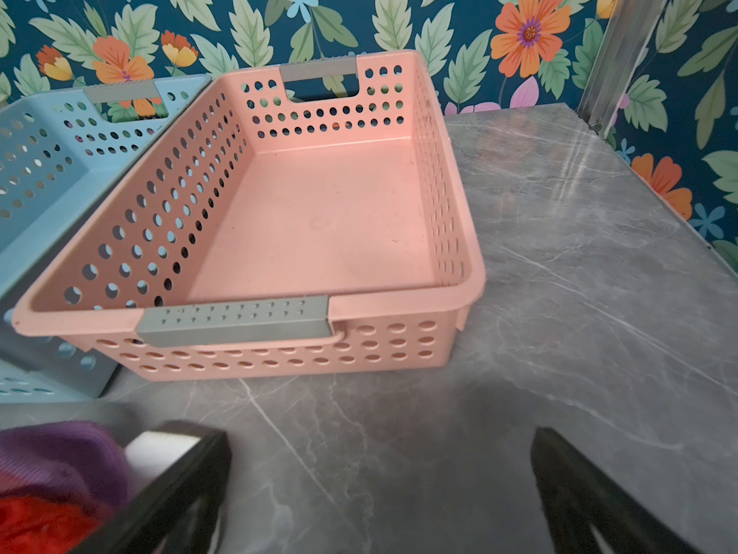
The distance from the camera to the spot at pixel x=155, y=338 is 13 centimeters.
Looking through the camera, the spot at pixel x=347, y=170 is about 34 centimeters away.
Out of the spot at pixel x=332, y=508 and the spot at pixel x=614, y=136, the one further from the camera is the spot at pixel x=614, y=136.
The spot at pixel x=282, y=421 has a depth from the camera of 18 centimeters.
